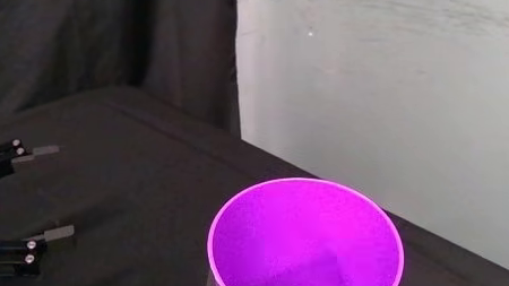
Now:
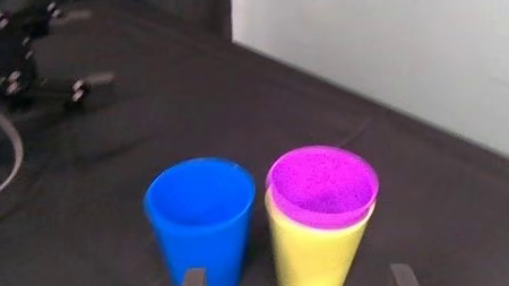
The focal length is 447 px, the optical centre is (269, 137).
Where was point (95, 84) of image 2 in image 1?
[52, 240]
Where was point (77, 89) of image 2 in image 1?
[30, 250]
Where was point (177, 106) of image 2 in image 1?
[166, 225]
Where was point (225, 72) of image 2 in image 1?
[223, 178]
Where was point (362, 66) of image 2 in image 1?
[377, 149]
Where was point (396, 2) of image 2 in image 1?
[409, 85]
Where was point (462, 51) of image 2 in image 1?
[484, 138]
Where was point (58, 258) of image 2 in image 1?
out of view
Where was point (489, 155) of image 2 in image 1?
out of view
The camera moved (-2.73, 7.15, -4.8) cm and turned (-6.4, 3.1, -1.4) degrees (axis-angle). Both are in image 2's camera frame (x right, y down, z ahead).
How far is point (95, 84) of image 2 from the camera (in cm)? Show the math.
In image 1: (52, 240)
Lens distortion: small
Corrected for the turn = (52, 240) rotated by (6.4, -3.1, 1.4) degrees = (24, 185)
Disparity in y = 185 − 84 = 101 px
Pixels from centre = 185 − 137 = 48 px
Depth = (focal length × move down − pixels from centre × move ahead) / disparity = (447 × 7.15 − 48 × (-4.8)) / 101 = (3196.05 − (-230.4)) / 101 = 3426.45 / 101 = 33.9 cm
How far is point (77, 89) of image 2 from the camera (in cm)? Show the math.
In image 1: (30, 250)
Lens distortion: small
Corrected for the turn = (30, 250) rotated by (6.4, -3.1, 1.4) degrees = (1, 195)
Disparity in y = 195 − 89 = 106 px
Pixels from centre = 195 − 137 = 58 px
Depth = (focal length × move down − pixels from centre × move ahead) / disparity = (447 × 7.15 − 58 × (-4.8)) / 106 = (3196.05 − (-278.4)) / 106 = 3474.45 / 106 = 32.8 cm
